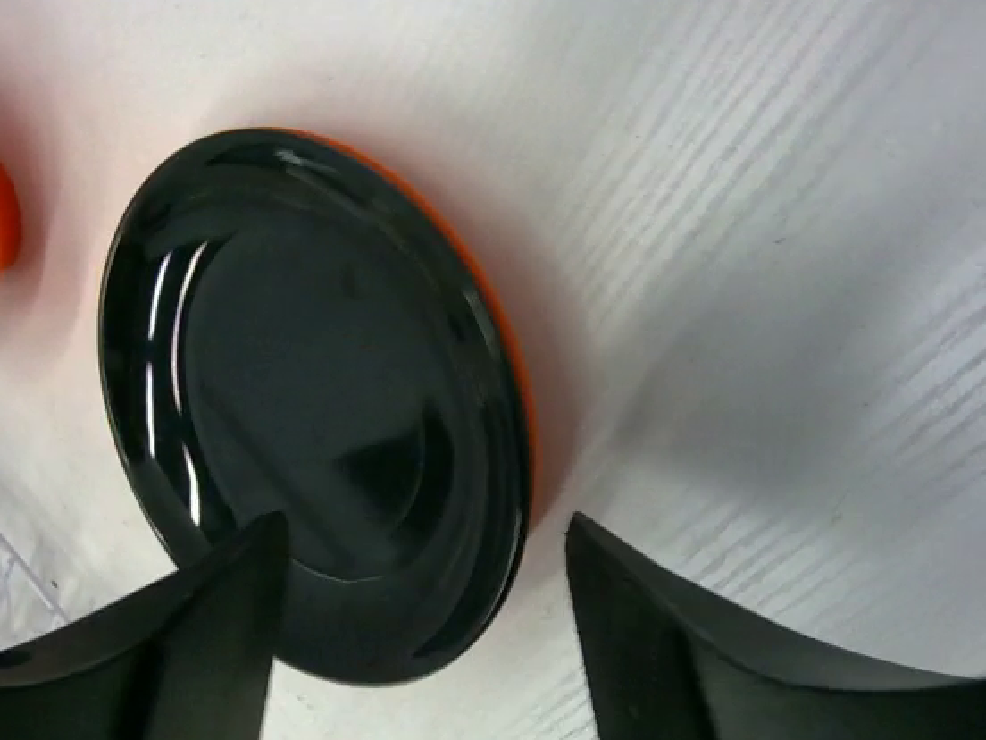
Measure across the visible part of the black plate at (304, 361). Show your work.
True span ~ 14.8 cm
Edges: (185, 146), (444, 664)
Span in pixels = sqrt((444 - 185)**2 + (664 - 146)**2) = 579 px
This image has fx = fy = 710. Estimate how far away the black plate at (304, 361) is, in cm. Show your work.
Distance from the camera = focal length * true span / span in pixels = 710 * 14.8 / 579 = 18.1 cm
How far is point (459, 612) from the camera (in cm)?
17.7
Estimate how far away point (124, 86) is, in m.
0.211
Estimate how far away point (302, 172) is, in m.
0.163
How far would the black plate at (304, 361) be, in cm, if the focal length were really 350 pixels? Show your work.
Distance from the camera = focal length * true span / span in pixels = 350 * 14.8 / 579 = 8.9 cm
